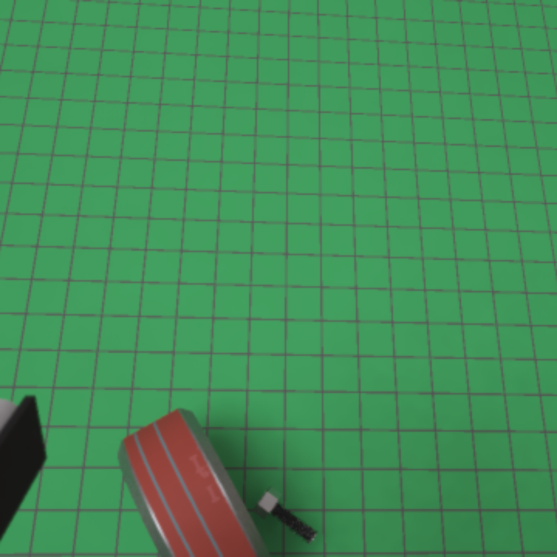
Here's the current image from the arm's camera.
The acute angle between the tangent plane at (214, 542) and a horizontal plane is 22°.
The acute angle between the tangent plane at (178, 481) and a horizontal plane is 13°.
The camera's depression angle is 68°.
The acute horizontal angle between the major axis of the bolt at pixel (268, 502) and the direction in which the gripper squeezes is 36°.
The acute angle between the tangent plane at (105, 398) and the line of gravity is 90°.
